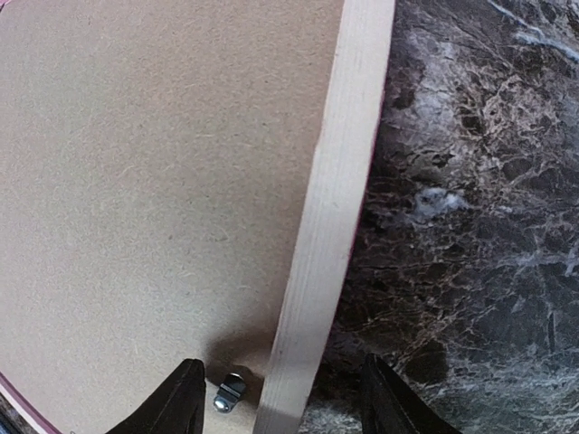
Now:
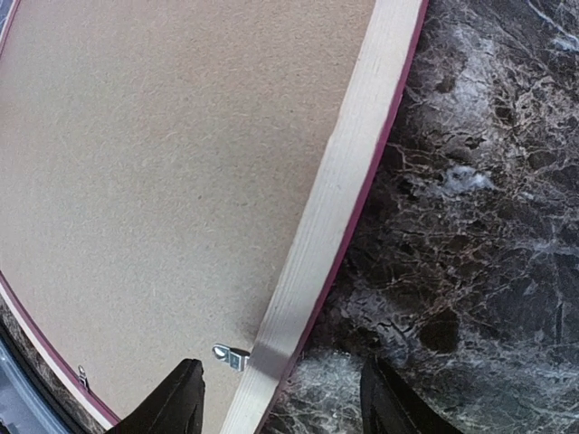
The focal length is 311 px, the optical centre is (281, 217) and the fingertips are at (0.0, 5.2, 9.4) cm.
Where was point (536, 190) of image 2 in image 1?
[515, 201]
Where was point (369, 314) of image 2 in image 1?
[348, 357]
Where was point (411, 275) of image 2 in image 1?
[387, 312]
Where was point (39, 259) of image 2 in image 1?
[8, 322]
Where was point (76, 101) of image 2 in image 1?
[23, 145]
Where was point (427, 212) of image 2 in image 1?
[398, 243]
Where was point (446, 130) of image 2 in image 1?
[410, 150]
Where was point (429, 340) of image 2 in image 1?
[416, 374]
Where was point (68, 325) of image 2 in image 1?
[51, 390]
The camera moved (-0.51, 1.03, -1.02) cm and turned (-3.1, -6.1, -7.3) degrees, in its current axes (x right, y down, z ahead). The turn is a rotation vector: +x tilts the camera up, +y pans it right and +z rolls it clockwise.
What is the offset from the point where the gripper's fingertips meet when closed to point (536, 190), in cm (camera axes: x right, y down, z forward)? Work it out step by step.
In image 1: (515, 201)
Lens distortion: too large to triangulate
Depth by eye: about 8.1 cm
Right of the camera: about 8.8 cm
Down from the camera: about -0.9 cm
From the fingertips = (right, down, depth) - fingertips = (8.8, -0.9, 8.1) - (0.0, 5.2, 9.4) = (8.8, -6.1, -1.3) cm
If I closed now, would that point be between the fingertips? no
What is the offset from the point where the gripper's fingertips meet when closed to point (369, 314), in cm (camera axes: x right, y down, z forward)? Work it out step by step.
In image 1: (348, 357)
Lens distortion: too large to triangulate
Depth by eye: about 10.7 cm
Right of the camera: about 3.2 cm
Down from the camera: about 3.5 cm
From the fingertips = (right, down, depth) - fingertips = (3.2, 3.5, 10.7) - (0.0, 5.2, 9.4) = (3.2, -1.7, 1.3) cm
If I closed now, would that point be between the fingertips? no
